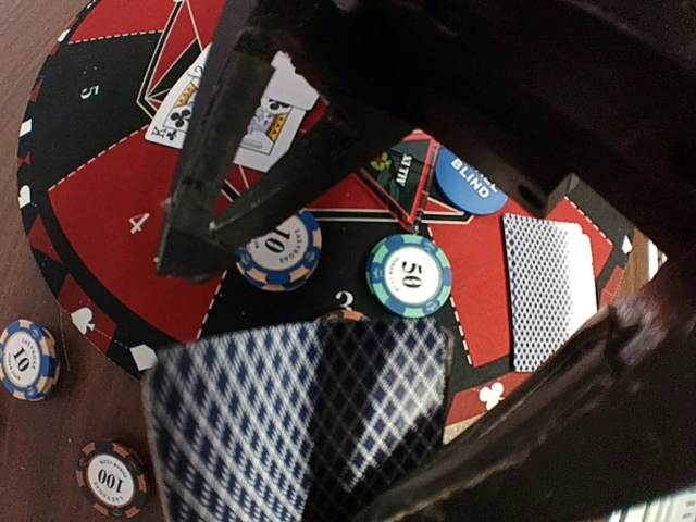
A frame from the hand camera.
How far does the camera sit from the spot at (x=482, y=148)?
Roughly 76 millimeters from the viewpoint.
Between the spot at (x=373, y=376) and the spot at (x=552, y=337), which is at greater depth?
The spot at (x=552, y=337), I'd say.
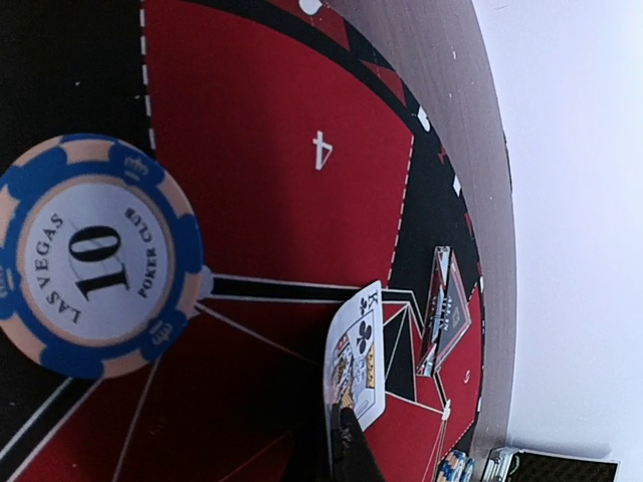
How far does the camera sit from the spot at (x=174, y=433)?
Roughly 67 millimeters from the viewpoint.
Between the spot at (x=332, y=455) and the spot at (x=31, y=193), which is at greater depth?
The spot at (x=332, y=455), I'd say.
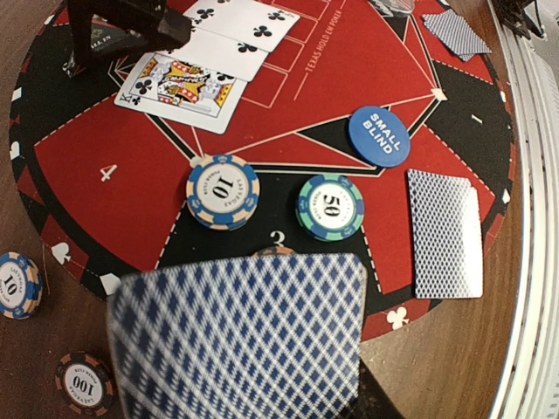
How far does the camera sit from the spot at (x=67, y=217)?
Roughly 148 millimeters from the viewpoint.
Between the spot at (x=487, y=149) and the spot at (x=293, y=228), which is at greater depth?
The spot at (x=487, y=149), I'd say.
